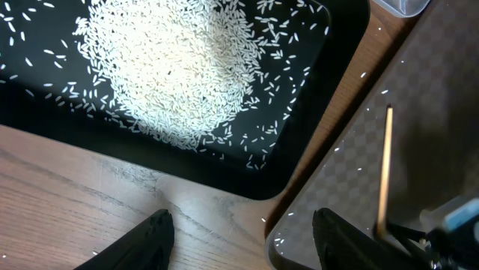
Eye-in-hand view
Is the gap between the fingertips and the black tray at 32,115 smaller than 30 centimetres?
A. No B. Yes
B
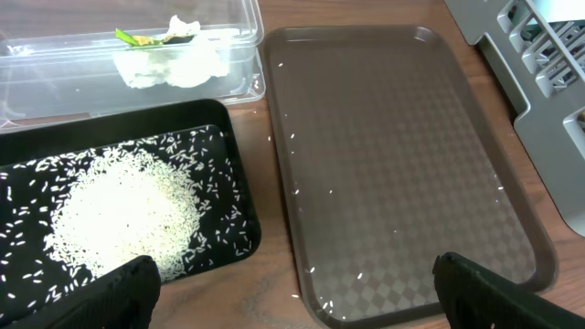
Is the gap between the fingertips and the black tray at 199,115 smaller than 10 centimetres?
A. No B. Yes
A
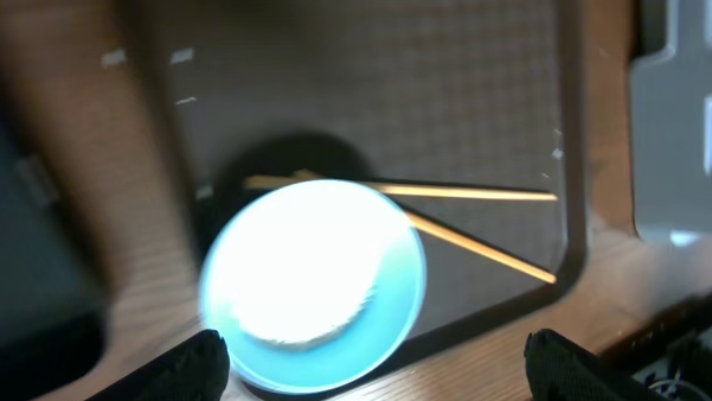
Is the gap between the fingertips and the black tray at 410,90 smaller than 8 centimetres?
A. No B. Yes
A
